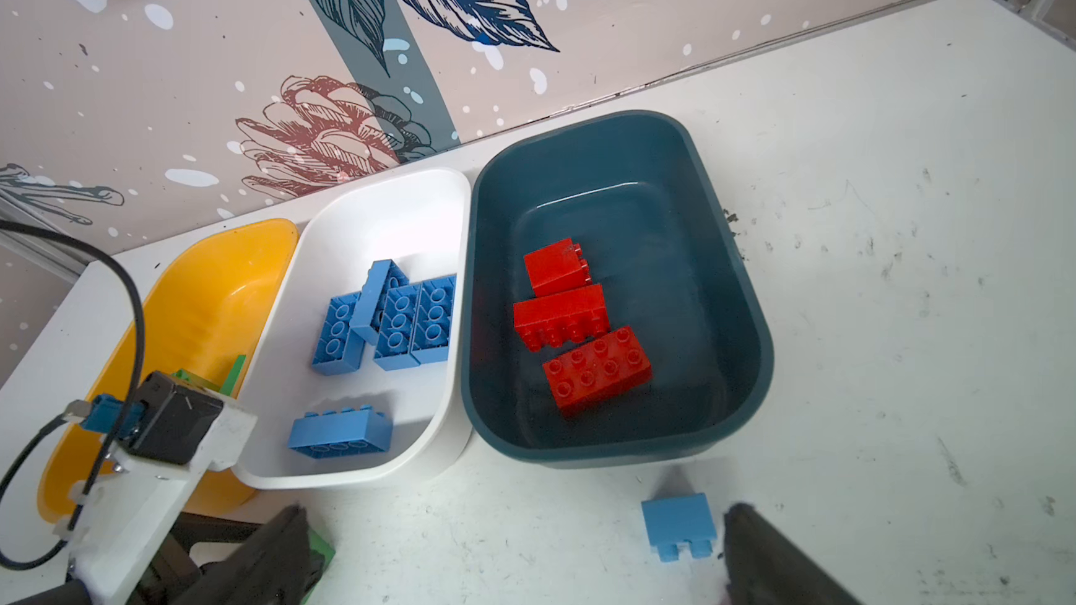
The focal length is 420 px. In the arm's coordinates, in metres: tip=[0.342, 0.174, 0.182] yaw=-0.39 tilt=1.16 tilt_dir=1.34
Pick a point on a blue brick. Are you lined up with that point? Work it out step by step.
Blue brick: pixel (677, 525)
Spot straight below the gripper: (617, 586)
Error right in the picture ≈ 0.036 m
Error up in the picture ≈ 0.019 m
Picture right, in the arm's axes = (cos(yaw), sin(yaw)) = (cos(-0.39), sin(-0.39)) = (0.925, -0.380)
Picture up, in the arm's axes = (-sin(yaw), cos(yaw)) = (0.380, 0.925)
Move = error right × picture right + error up × picture up = 0.036 × (0.925, -0.380) + 0.019 × (0.380, 0.925) = (0.041, 0.004) m
Goal = tip + move = (0.342, 0.174) + (0.041, 0.004) = (0.383, 0.178) m
Length of the move = √(0.041² + 0.004²) = 0.041 m
Lined up (within 0.02 m)? 0.041 ≥ 0.02, so no
